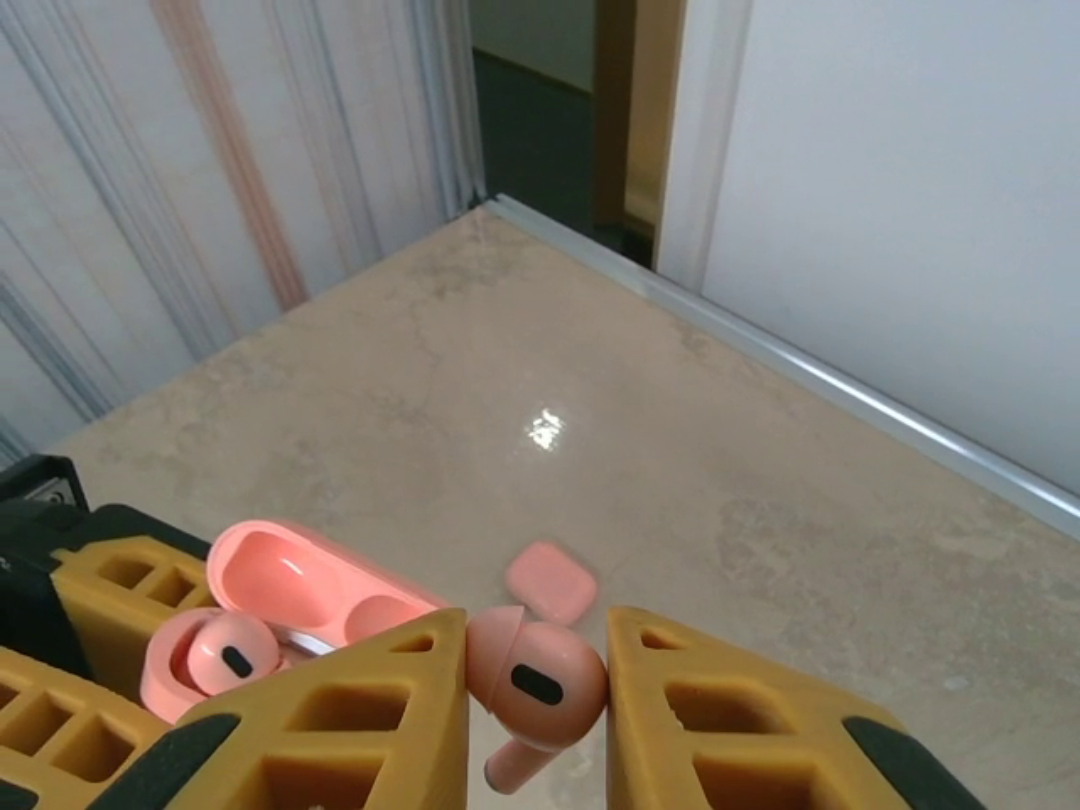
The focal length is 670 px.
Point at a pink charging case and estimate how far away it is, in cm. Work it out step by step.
Location: (279, 572)
Endpoints: (307, 635), (341, 547)
Size in the image = √((341 - 307)² + (635 - 547)²) = 94 px
Physical size ≈ 1.9 cm
Distance from the camera = focal length · physical size / size in the image = 670 · 1.9 / 94 = 13.5 cm
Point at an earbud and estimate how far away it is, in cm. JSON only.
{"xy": [233, 650], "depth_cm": 12.2}
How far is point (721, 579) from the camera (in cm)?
46.3
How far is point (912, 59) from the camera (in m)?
0.471
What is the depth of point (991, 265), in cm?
50.9
